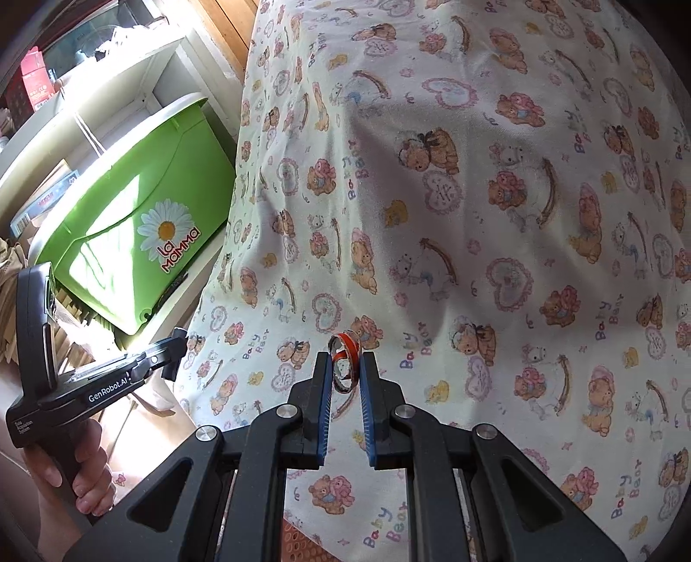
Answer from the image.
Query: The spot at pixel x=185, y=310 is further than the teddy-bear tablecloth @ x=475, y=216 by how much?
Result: Around 0.254 m.
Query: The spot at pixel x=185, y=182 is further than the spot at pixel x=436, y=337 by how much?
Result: Around 0.214 m.
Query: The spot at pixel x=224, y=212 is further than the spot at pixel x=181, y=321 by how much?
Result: Around 0.083 m.
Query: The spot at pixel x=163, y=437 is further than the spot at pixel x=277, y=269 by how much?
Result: Around 0.092 m.
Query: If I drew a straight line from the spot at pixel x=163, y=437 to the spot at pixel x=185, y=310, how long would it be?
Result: Around 0.266 m.
